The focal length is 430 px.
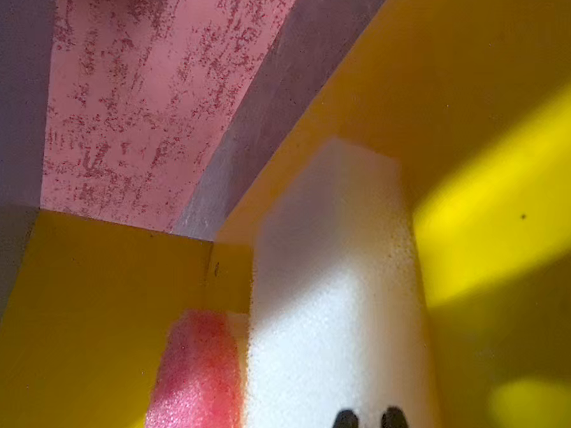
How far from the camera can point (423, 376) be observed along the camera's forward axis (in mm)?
104

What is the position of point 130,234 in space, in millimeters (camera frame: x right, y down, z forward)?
(-114, 13, 357)

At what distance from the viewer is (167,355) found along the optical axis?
0.235 metres

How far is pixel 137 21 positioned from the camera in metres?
0.421

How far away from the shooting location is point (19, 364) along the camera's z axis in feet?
0.980

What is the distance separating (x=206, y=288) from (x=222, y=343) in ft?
0.524

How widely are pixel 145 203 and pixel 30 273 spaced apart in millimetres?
362

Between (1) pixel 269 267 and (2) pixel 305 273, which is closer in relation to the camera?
(2) pixel 305 273

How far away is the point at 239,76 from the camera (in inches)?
18.55

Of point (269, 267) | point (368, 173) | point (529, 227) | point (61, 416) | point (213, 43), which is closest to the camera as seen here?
point (529, 227)

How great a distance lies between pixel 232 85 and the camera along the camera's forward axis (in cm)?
48.3

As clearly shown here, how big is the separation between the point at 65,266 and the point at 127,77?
0.730ft

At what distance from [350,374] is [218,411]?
9.4 cm

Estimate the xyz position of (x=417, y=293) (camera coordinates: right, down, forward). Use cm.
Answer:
(3.7, 2.1, 11.6)

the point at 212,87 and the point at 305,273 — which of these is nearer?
the point at 305,273

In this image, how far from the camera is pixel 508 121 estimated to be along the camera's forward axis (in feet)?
0.336

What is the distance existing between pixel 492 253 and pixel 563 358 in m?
0.028

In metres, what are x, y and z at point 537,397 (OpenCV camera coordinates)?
(0.052, 0.036, 0.083)

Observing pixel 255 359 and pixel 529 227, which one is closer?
pixel 529 227

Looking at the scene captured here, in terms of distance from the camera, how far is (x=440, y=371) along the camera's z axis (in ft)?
0.351

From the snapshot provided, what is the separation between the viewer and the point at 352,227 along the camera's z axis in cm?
11.8

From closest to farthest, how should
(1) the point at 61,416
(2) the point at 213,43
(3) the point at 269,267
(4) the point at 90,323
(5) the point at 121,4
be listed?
1. (3) the point at 269,267
2. (1) the point at 61,416
3. (4) the point at 90,323
4. (5) the point at 121,4
5. (2) the point at 213,43
